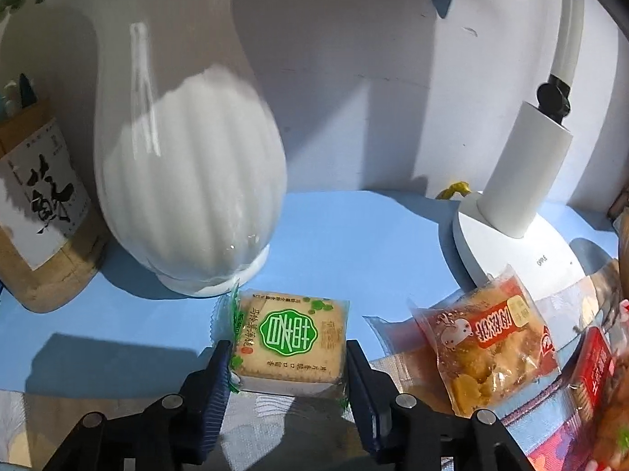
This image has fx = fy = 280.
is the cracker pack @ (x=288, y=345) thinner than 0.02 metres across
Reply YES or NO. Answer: NO.
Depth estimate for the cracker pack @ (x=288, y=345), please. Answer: Approx. 0.113 metres.
